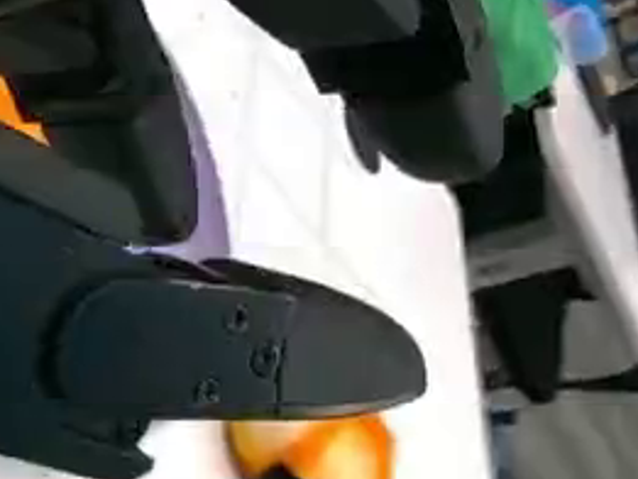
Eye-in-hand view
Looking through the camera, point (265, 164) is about 547 millimetres away.
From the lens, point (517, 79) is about 1023 millimetres away.
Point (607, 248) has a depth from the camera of 1331 millimetres.
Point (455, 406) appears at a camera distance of 733 millimetres.
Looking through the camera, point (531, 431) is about 3320 millimetres away.
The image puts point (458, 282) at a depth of 841 millimetres.
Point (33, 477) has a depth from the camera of 316 millimetres.
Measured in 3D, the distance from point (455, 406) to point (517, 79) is 430 millimetres.
